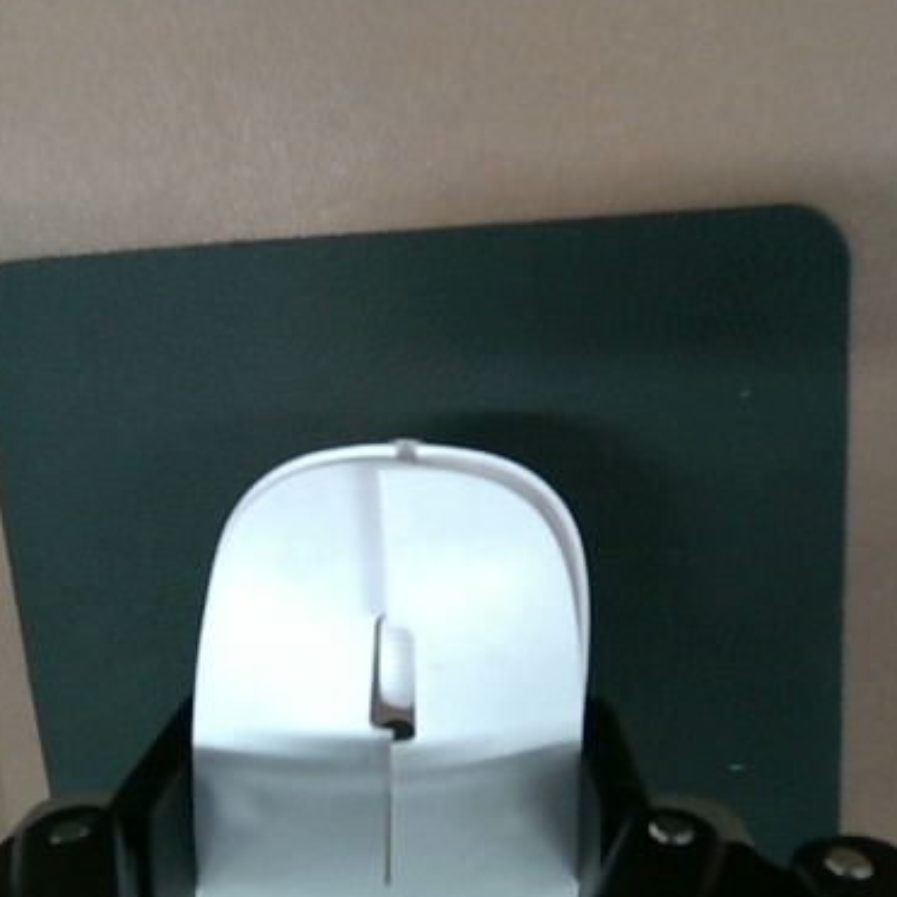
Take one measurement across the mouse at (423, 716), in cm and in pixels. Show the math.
Actual span ≈ 5.4 cm
Edge pixels: (194, 716), (582, 716)
Apparent span = 582 - 194 = 388 px
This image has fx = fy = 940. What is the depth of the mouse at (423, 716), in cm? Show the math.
Distance from the camera = focal length * actual span / apparent span = 940 * 5.4 / 388 = 13.1 cm
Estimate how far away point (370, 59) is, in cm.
16.1
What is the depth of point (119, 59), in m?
0.164
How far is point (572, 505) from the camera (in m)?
0.173
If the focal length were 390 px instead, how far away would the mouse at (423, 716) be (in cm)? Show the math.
Distance from the camera = focal length * actual span / apparent span = 390 * 5.4 / 388 = 5.4 cm
